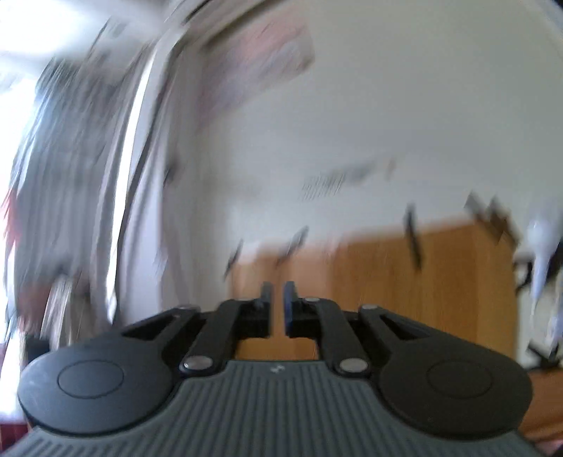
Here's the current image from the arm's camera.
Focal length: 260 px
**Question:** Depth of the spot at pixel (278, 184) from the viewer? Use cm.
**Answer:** About 67.4 cm.

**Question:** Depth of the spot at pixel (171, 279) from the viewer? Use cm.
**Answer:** About 79.3 cm.

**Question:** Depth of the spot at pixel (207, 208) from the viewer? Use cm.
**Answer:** About 84.9 cm.

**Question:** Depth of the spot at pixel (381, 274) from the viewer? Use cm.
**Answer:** About 50.7 cm.

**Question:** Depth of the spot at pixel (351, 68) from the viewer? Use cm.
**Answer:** About 55.1 cm.

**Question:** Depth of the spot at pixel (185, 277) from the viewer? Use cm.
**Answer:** About 84.3 cm.

